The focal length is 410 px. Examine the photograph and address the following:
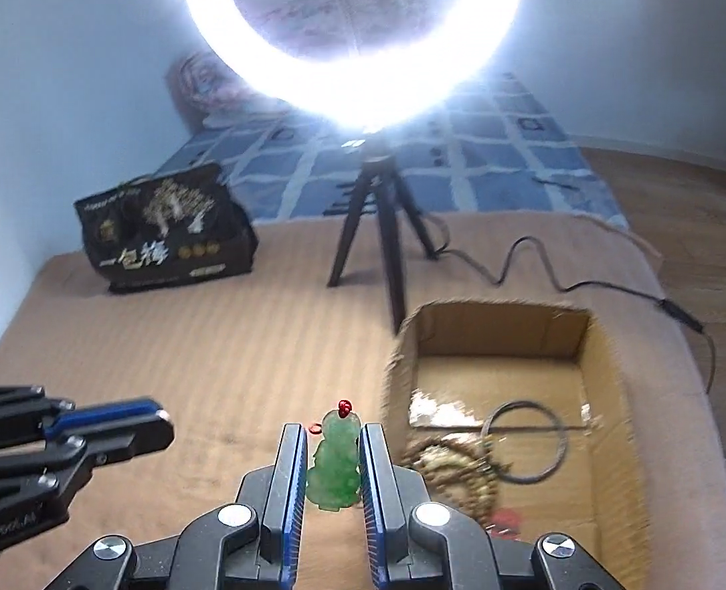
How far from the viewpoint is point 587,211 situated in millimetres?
562

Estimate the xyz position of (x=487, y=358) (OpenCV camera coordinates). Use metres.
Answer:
(0.116, 0.057, 0.367)

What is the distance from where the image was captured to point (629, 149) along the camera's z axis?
1.43 metres

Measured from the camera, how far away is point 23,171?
55.7 cm

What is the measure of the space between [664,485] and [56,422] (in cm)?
42.5

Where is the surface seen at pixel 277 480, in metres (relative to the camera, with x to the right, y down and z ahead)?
(-0.020, 0.043, 0.088)

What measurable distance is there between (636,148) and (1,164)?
2077mm

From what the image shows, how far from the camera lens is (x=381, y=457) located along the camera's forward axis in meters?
0.10

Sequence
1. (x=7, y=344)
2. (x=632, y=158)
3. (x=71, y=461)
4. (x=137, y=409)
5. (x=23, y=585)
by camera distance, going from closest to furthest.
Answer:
(x=71, y=461)
(x=137, y=409)
(x=23, y=585)
(x=7, y=344)
(x=632, y=158)

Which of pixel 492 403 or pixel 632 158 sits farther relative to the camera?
pixel 632 158

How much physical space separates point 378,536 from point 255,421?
30.9cm

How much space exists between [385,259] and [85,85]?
832 mm

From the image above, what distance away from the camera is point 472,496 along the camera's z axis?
273mm

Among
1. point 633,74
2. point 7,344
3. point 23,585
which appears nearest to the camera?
point 23,585

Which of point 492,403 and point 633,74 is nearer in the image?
point 492,403

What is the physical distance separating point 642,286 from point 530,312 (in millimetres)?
223

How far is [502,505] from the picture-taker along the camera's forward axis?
266 mm

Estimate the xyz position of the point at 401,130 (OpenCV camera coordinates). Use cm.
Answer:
(9.1, -37.1, 87.2)

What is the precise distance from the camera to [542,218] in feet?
1.74

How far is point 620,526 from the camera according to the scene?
20.7 cm

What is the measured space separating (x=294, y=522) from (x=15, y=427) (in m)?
0.16

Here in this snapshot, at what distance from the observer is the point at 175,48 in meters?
1.00

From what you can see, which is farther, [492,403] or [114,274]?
[114,274]
